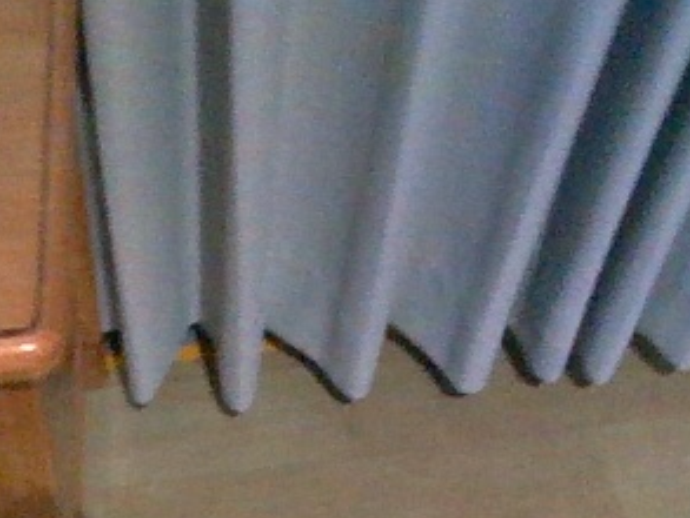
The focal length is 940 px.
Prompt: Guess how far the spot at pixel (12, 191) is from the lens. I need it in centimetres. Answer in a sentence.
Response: The distance between the lens and the spot at pixel (12, 191) is 41.4 centimeters.

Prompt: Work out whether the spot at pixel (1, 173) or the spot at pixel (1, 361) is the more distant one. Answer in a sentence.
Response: Looking at the spot at pixel (1, 173) and the spot at pixel (1, 361), the one further back is the spot at pixel (1, 173).

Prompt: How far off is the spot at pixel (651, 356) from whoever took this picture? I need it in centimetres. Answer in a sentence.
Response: The distance between the camera and the spot at pixel (651, 356) comes out to 108.4 centimeters.

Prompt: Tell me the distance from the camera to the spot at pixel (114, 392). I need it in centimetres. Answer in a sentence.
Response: In this image, the depth of the spot at pixel (114, 392) is roughly 97.6 centimeters.

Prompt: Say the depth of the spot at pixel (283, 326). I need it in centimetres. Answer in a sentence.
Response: The spot at pixel (283, 326) has a depth from the camera of 96.6 centimeters.

